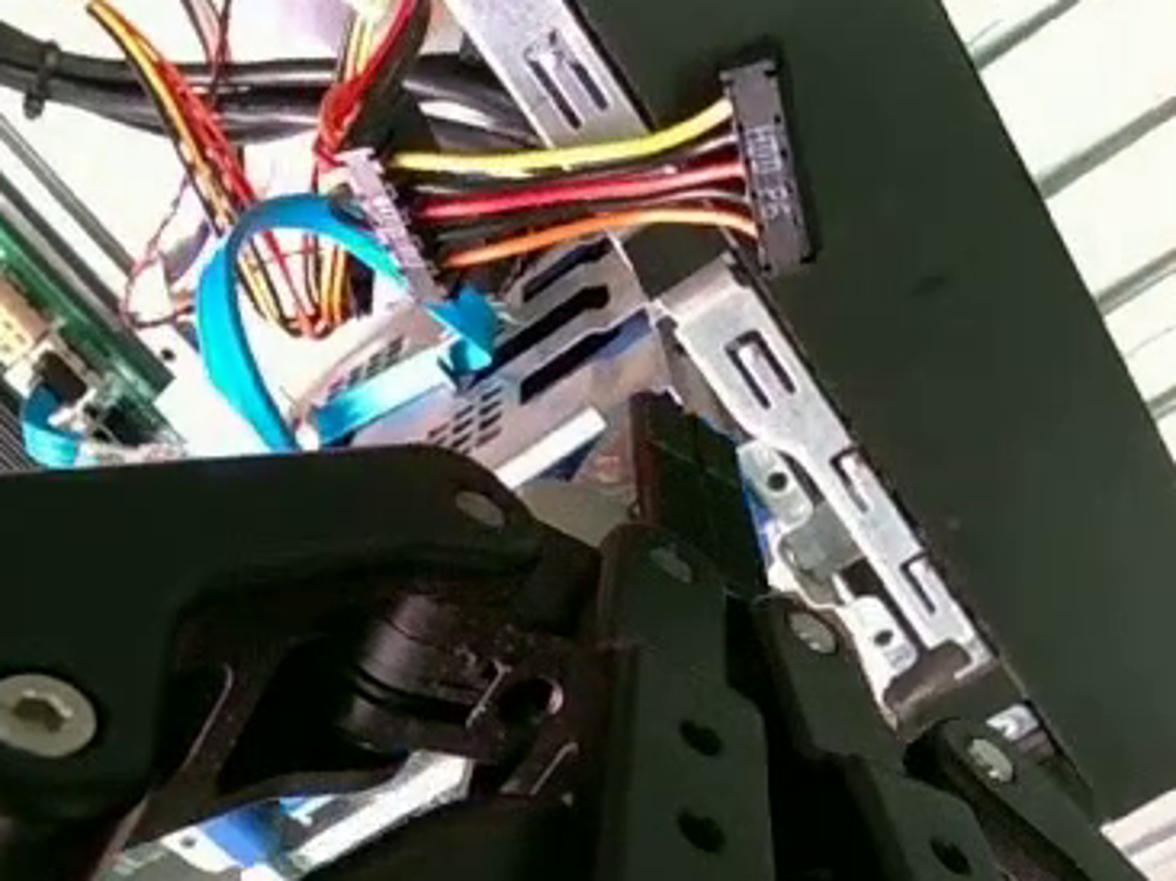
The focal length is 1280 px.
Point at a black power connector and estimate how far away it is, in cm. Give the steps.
Location: (750, 152)
Opposite edges: (747, 62), (792, 269)
Size in pixels = sqrt((792 - 747)^2 + (269 - 62)^2) = 212 px
True size ≈ 2.3 cm
Depth = focal length * true size / size in pixels = 1280 * 2.3 / 212 = 13.9 cm
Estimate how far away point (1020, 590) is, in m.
0.189
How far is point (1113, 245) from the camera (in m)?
0.345
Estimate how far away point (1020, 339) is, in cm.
16.8
